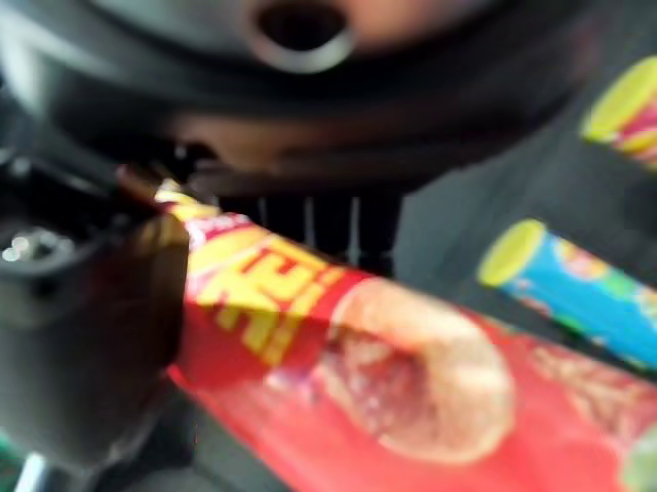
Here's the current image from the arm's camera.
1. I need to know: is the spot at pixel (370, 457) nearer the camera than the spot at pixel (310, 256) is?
Yes.
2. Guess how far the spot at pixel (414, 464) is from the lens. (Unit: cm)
6.3 centimeters.
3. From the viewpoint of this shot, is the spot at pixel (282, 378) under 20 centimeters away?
Yes.
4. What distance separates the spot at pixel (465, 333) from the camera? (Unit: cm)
7.6 centimeters.
